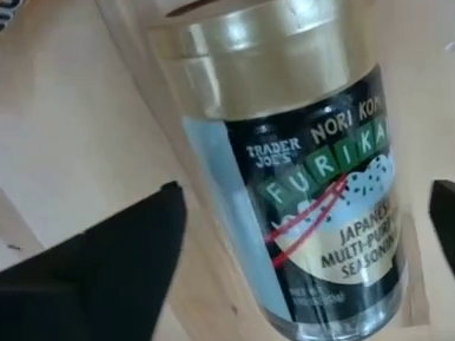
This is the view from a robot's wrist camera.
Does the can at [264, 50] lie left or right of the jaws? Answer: left
